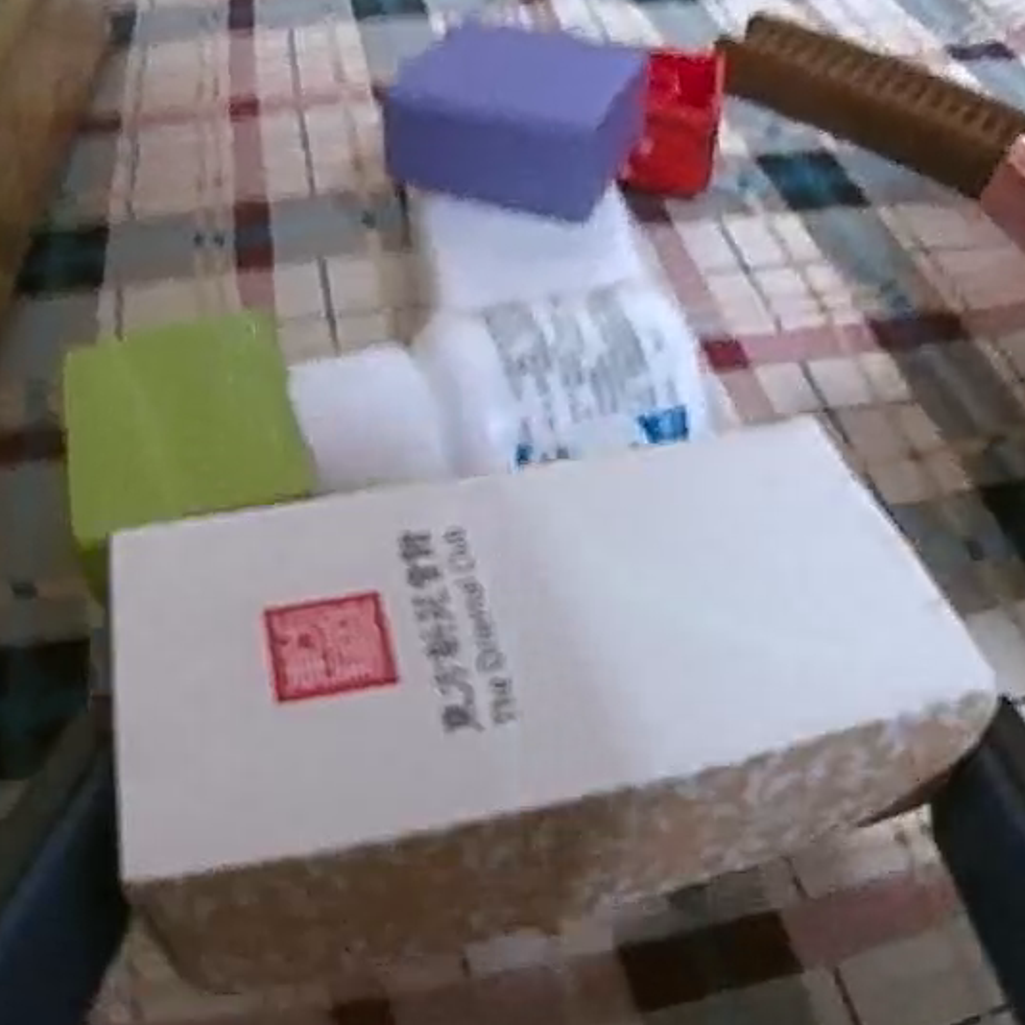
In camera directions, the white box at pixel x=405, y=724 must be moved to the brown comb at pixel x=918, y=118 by 9.9 centimeters right, 9.4 centimeters up and 16.5 centimeters forward.
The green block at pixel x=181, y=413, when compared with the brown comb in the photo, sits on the left.
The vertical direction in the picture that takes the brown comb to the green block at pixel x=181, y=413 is down.
